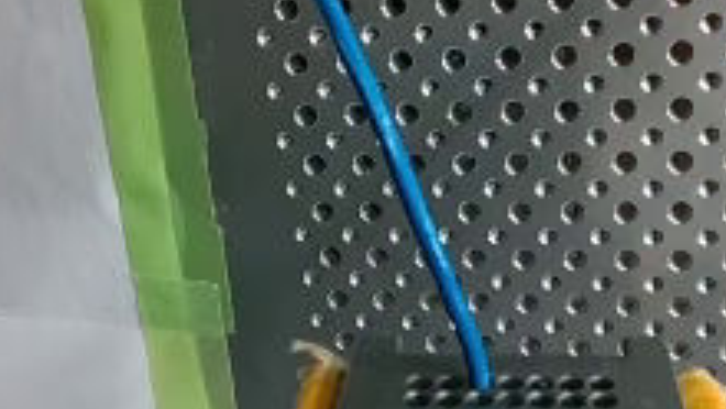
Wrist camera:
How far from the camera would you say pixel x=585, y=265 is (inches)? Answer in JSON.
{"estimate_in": 14.8}
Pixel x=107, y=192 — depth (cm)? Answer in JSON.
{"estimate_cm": 42.9}
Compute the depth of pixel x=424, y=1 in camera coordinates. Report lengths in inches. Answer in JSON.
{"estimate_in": 13.9}
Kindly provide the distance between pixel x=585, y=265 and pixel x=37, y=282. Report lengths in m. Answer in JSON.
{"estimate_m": 0.244}
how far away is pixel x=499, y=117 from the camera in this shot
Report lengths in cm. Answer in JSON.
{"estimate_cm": 36.1}
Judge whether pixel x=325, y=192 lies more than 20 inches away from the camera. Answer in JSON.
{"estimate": false}
